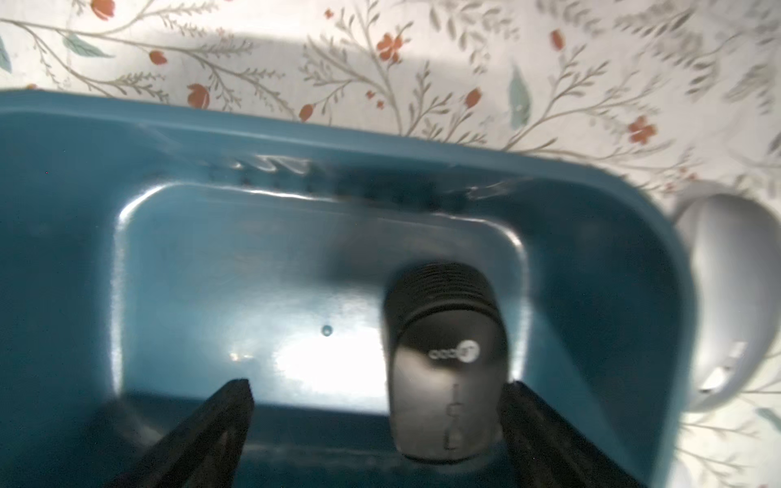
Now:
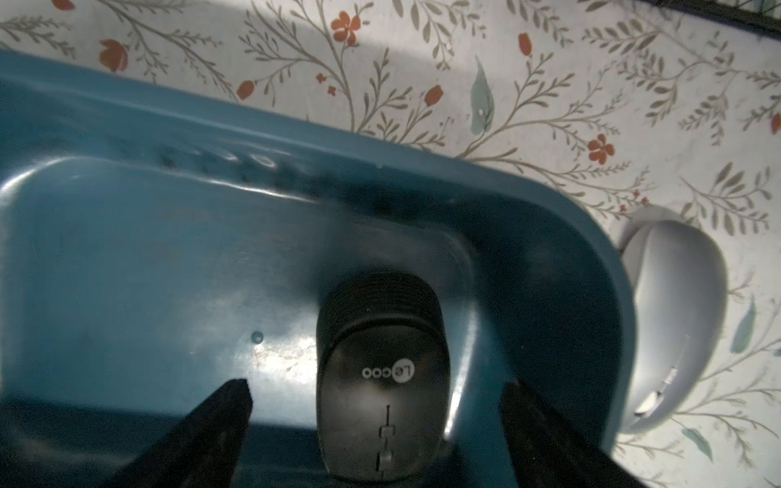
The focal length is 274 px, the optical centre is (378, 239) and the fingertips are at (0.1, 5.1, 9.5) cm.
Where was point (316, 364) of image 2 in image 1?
[384, 352]
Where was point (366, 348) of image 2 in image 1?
[432, 332]
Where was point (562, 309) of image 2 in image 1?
[617, 282]
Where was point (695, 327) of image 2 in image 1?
[760, 298]
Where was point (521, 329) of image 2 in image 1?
[575, 307]
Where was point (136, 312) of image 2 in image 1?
[223, 313]
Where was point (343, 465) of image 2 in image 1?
[413, 444]
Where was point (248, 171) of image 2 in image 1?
[312, 181]
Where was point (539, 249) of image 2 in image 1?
[587, 226]
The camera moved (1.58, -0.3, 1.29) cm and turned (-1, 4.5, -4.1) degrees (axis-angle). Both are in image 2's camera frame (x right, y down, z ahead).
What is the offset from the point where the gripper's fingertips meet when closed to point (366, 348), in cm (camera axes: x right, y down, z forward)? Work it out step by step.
In image 1: (432, 332)
Lens distortion: small
Corrected for the turn = (432, 332) rotated by (1, -4.5, 4.1) degrees = (403, 328)
Disparity in x = 403 − 366 = 37 px
Pixels from centre = 403 − 378 = 25 px
Depth = (focal length × move right − pixels from centre × move ahead) ÷ disparity = (274 × 1.58 − 25 × 1.29) ÷ 37 = (432.92 − 32.25) ÷ 37 = 400.67 ÷ 37 = 10.8 cm
Right of the camera ≈ -0.5 cm
Down from the camera ≈ 4.0 cm
From the fingertips = (right, down, depth) − fingertips = (-0.5, 4.0, 10.8) − (0.1, 5.1, 9.5) = (-0.6, -1.1, 1.3) cm
Is that point where the fingertips would close? no
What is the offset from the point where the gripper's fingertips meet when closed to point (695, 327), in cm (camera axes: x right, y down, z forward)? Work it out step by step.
In image 1: (760, 298)
Lens distortion: small, but non-square pixels can throw off triangulation
Estimated depth ≈ 13.3 cm
Right of the camera ≈ 15.4 cm
Down from the camera ≈ 4.0 cm
From the fingertips = (right, down, depth) − fingertips = (15.4, 4.0, 13.3) − (0.1, 5.1, 9.5) = (15.3, -1.1, 3.8) cm
Is that point where the fingertips would close? no
